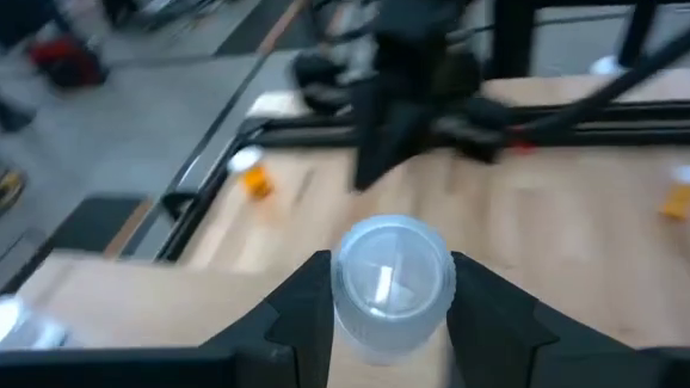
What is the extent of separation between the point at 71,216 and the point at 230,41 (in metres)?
1.88

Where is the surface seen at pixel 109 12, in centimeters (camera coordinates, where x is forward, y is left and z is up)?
(374.9, 225.1, 173.4)

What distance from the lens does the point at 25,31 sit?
3.43 metres

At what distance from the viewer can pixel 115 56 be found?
3658 mm

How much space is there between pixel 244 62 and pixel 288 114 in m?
2.57

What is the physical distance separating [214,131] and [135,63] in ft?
5.50

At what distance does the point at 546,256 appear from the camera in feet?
1.39

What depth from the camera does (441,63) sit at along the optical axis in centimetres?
28.9

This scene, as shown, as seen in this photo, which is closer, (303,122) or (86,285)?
(86,285)

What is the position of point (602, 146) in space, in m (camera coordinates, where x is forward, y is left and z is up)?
(0.513, -0.349, 0.065)

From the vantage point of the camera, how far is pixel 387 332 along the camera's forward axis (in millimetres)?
85

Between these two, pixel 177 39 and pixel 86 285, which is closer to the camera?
pixel 86 285

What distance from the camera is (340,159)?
62.9cm

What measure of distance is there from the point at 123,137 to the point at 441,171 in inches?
107.10

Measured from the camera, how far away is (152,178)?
2274mm

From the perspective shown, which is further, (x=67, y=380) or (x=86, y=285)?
(x=86, y=285)

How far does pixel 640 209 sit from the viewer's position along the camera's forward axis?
435 mm
